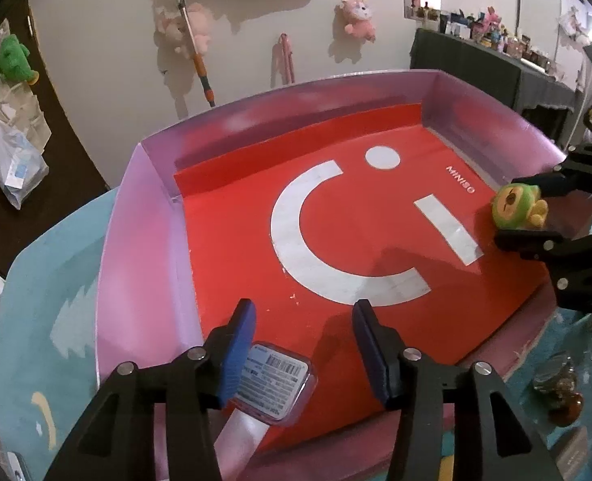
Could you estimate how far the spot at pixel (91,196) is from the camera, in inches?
The camera is 34.6 inches from the spot at pixel (91,196).

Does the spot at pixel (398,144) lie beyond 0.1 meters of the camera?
Yes.

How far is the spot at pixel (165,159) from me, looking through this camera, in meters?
Roughly 0.181 meters.

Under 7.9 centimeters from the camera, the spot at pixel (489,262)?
No.

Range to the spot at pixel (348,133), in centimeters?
The spot at pixel (348,133) sits about 21.6 centimeters away.

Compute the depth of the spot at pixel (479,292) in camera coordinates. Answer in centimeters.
About 12.4 centimeters.

